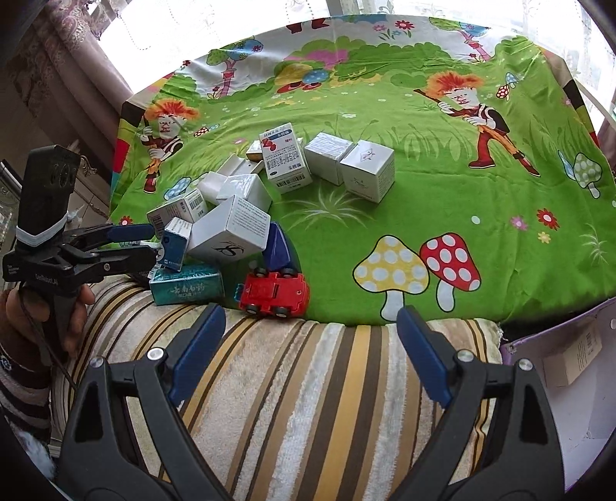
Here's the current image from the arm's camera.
Which sits closer to the camera, the spot at (214, 83) or the spot at (275, 179), in this frame?
spot at (275, 179)

Between the spot at (273, 277) and the spot at (462, 185), which is nearer the lens?
spot at (273, 277)

Determine the distance from the spot at (256, 210) to the spot at (435, 314). Use m. Just the number.
0.172

Say how far the spot at (462, 185) is from the spot at (395, 185). Use m. Just the number.
0.077

Estimate the distance between the camera and the spot at (395, 185). Use m. Just the number.
0.238

Would you say the spot at (256, 210) or the spot at (435, 314) is farther from the camera?
spot at (256, 210)

